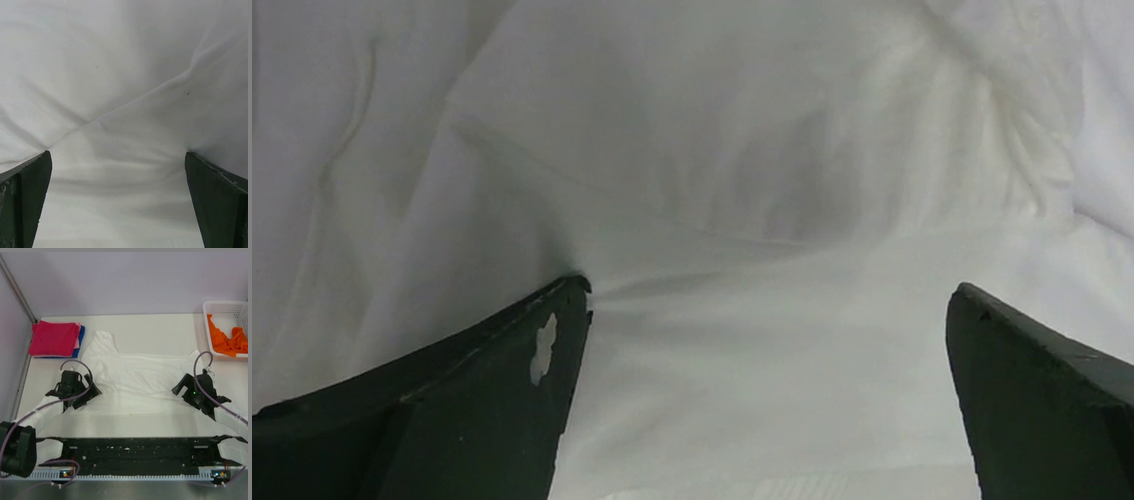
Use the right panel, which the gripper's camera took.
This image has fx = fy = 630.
**Question:** Which is the more distant of the spot at pixel (645, 410) and the spot at pixel (484, 186)?
**Answer:** The more distant is the spot at pixel (645, 410).

**Question:** Which is the more faraway one, the cloth at pixel (773, 348) or the spot at pixel (526, 487)?
**Answer:** the cloth at pixel (773, 348)

**Question:** For my depth test, please say which of the spot at pixel (746, 89) and the spot at pixel (939, 224) is the farther object.
**Answer:** The spot at pixel (939, 224) is further.

**Question:** please estimate depth for the spot at pixel (466, 318)
Answer in millimetres.
**Answer:** That's 153 millimeters.

**Question:** In this picture, how far from the camera is the spot at pixel (882, 117) (millimetres)?
**Answer:** Its depth is about 169 millimeters.

**Question:** how far away is the spot at pixel (939, 224) from the spot at pixel (466, 318)
Answer in millimetres.
**Answer:** Around 138 millimeters, point to point.

